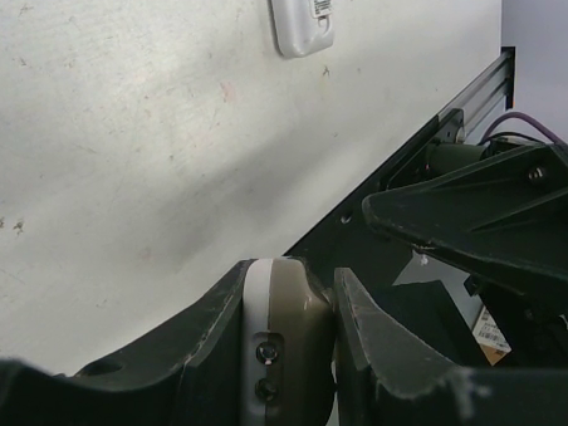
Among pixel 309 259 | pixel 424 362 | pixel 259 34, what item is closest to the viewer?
pixel 424 362

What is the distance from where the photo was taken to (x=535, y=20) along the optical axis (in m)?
0.654

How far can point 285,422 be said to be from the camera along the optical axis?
106 mm

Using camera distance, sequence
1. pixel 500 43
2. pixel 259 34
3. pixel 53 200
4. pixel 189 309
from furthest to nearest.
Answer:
pixel 500 43 > pixel 259 34 > pixel 53 200 > pixel 189 309

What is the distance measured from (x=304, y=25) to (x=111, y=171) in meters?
0.146

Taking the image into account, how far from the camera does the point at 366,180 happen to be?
17.04 inches

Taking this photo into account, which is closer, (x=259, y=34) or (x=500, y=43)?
(x=259, y=34)

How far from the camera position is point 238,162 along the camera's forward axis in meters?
0.303

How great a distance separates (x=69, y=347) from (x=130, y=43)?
0.145 meters

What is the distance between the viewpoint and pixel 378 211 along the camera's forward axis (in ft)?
0.570

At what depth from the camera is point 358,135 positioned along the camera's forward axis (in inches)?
16.14

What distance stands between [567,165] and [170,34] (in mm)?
190

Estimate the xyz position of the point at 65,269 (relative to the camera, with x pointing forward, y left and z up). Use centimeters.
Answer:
(22.8, 9.8, -2.6)

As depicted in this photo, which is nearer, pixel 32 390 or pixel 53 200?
pixel 32 390

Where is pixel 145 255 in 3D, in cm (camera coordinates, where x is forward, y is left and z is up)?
(26.1, 7.2, -2.2)

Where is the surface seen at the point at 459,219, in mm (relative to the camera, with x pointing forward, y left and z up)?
(175, -63, -2)

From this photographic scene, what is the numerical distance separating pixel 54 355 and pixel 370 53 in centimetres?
31.3

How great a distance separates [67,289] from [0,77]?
9.5 centimetres

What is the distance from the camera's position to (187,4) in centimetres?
25.3

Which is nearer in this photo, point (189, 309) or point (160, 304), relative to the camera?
point (189, 309)

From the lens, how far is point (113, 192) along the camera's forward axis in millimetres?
240

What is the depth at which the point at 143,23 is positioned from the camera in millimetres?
236

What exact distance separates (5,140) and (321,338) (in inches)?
6.14
